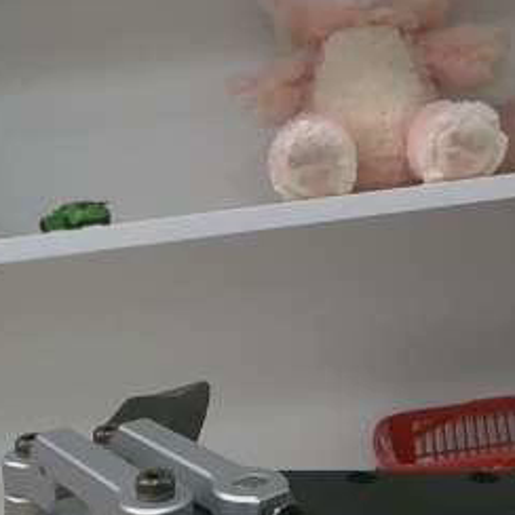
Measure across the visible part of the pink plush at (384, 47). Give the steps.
Actual size ~ 19.8 cm
Endpoints: (278, 61), (496, 33)
Size in pixels = sqrt((496 - 278)**2 + (61 - 33)**2) = 220 px
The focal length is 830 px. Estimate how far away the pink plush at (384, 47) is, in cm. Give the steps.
Distance from the camera = focal length * actual size / size in pixels = 830 * 19.8 / 220 = 74.7 cm
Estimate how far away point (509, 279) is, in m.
0.871
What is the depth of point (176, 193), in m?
0.867
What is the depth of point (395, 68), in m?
0.735
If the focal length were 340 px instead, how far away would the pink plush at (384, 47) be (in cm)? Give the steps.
Distance from the camera = focal length * actual size / size in pixels = 340 * 19.8 / 220 = 30.6 cm
